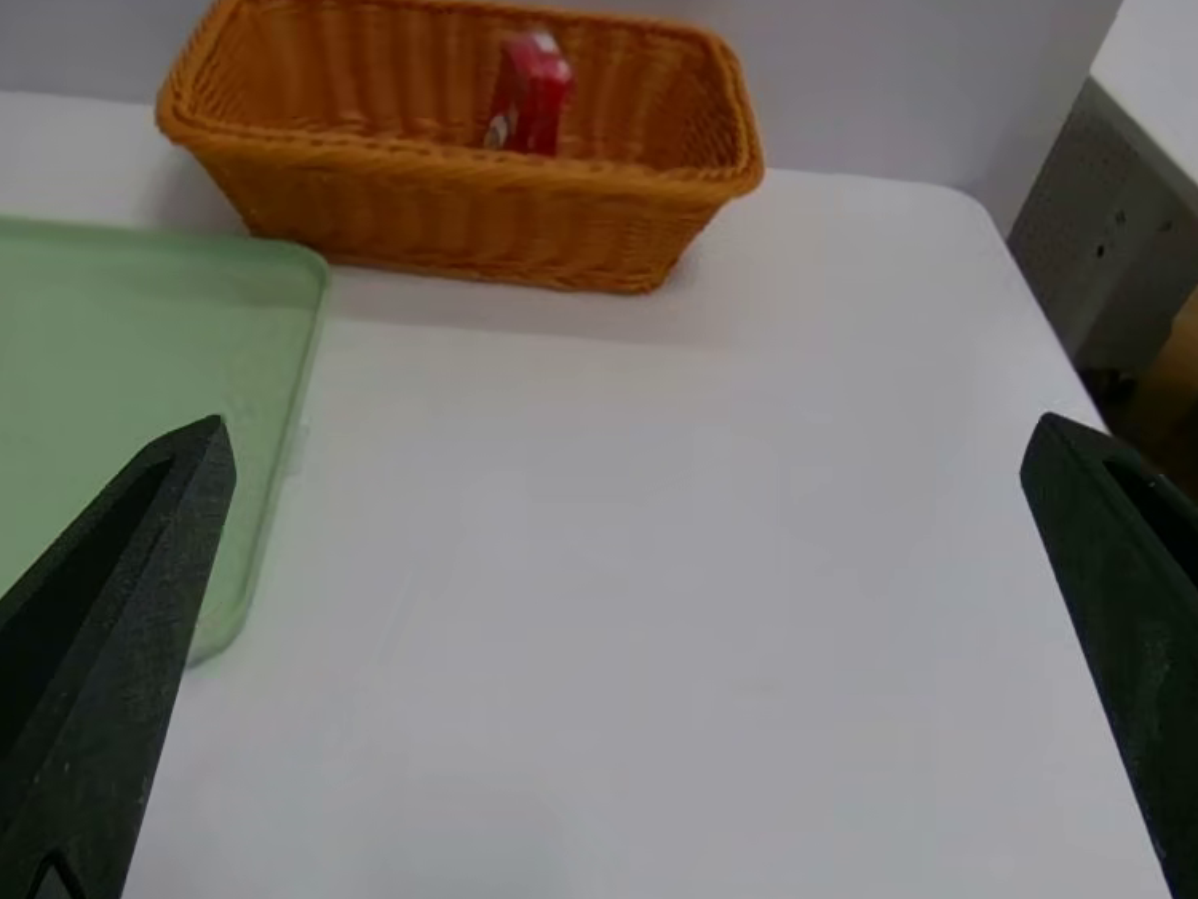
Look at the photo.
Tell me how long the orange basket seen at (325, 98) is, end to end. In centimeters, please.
28.3
